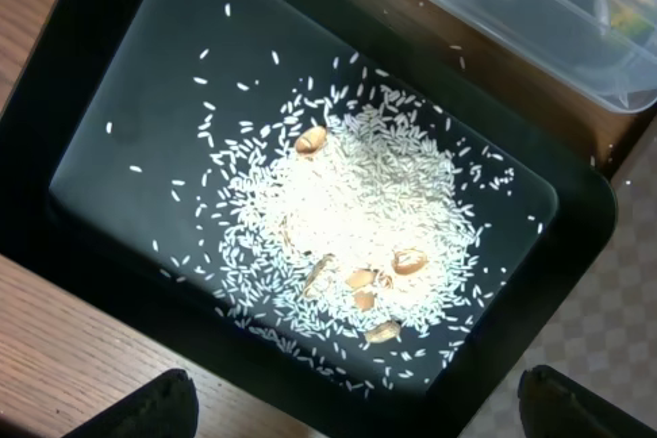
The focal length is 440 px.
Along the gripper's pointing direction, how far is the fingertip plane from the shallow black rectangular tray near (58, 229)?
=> about 0.149 meters
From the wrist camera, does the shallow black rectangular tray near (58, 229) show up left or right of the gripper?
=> left
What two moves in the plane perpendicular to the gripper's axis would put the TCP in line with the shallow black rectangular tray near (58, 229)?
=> left: 0.165 meters, down: 0.031 meters
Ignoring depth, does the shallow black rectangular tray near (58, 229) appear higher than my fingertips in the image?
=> yes
